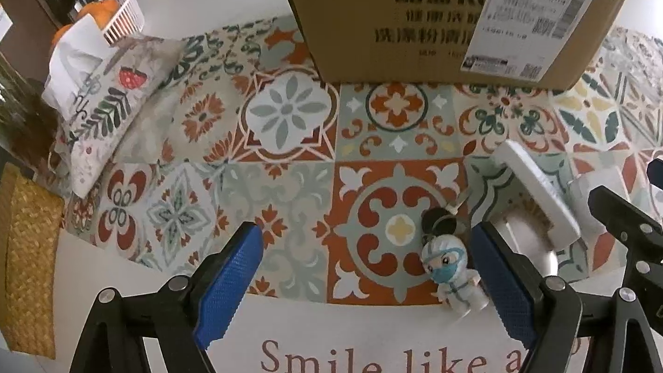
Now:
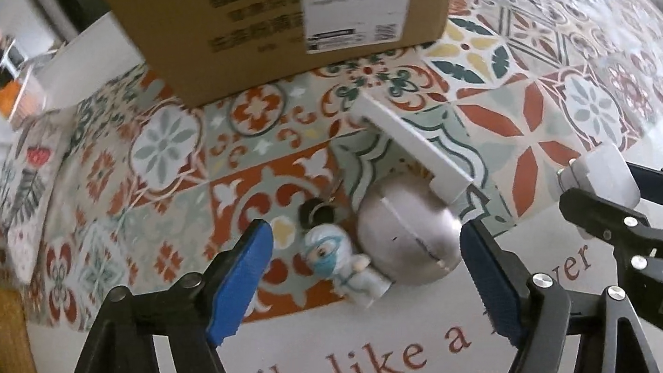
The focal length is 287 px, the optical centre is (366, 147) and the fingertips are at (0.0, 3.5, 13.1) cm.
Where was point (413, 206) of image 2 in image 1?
[530, 241]
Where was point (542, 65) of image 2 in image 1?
[642, 139]
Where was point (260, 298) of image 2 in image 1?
[360, 286]
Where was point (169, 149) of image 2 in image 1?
[293, 116]
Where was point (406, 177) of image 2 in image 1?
[521, 211]
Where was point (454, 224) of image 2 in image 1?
[553, 264]
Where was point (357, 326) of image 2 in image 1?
[443, 330]
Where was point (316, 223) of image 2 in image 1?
[440, 231]
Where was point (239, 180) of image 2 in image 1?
[368, 169]
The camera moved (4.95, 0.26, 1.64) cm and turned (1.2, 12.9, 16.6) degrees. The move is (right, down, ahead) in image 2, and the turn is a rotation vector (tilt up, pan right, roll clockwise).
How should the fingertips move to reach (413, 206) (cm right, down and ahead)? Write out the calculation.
Match in image 1: (530, 241)
Lens distortion: too large to triangulate
Depth by eye ≈ 14.2 cm
Right of the camera = (x - centre x) * depth / focal length = (413 - 366) * 14.2 / 287 = 2.3 cm
Down from the camera = (y - centre y) * depth / focal length = (206 - 147) * 14.2 / 287 = 2.9 cm
From the fingertips = (right, down, depth) - fingertips = (2.3, 2.9, 14.2) - (0.0, 3.5, 13.1) = (2.3, -0.6, 1.1) cm
Would the fingertips close on that exact spot? maybe
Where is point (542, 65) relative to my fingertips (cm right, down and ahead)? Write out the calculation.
Match in image 1: (642, 139)
Lens distortion: too large to triangulate
Depth by eye ≈ 22.4 cm
Right of the camera ≈ 16.5 cm
Down from the camera ≈ -7.8 cm
From the fingertips = (right, down, depth) - fingertips = (16.5, -7.8, 22.4) - (0.0, 3.5, 13.1) = (16.5, -11.3, 9.3) cm
Would the fingertips close on that exact spot? no
